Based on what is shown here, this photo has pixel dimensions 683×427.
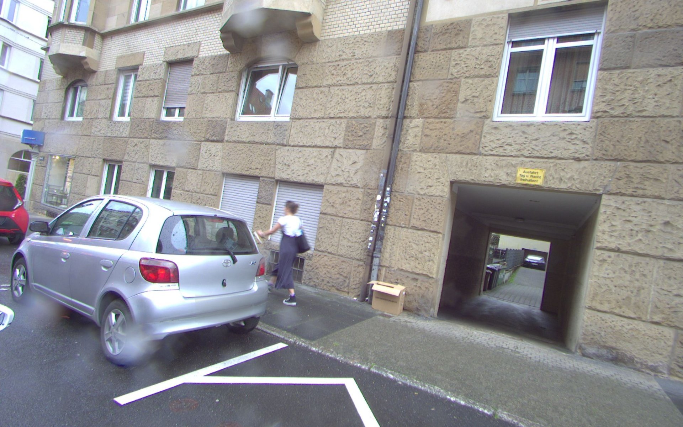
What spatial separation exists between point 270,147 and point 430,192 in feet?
13.5

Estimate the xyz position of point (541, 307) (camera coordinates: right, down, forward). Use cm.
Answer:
(755, 308, 1331)

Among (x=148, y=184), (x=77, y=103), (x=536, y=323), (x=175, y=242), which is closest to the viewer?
(x=175, y=242)

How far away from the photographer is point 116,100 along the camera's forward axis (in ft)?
41.4

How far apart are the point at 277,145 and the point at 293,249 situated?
3384mm

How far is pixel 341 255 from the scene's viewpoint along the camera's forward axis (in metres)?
7.18

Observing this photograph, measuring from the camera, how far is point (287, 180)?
803 centimetres

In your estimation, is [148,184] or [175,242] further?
[148,184]

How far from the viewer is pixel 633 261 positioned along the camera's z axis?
4.85 meters

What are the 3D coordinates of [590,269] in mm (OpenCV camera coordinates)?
(3783, 679, 5369)

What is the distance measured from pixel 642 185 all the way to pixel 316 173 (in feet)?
18.2

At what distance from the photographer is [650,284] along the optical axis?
4738 millimetres

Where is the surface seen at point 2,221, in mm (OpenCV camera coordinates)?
(-7460, -40, 7686)

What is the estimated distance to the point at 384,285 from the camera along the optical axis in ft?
21.2

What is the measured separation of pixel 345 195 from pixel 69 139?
13046 millimetres

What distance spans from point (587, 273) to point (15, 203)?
11.6 metres

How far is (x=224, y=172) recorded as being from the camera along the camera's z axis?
30.2 ft

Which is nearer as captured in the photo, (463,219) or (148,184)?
(463,219)

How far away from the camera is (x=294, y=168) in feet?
26.1

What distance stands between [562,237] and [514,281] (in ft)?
32.1

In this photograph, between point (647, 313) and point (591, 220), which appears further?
point (591, 220)

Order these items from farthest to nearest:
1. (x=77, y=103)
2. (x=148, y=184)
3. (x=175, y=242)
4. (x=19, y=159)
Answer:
(x=19, y=159) → (x=77, y=103) → (x=148, y=184) → (x=175, y=242)

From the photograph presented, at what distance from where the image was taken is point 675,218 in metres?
4.68
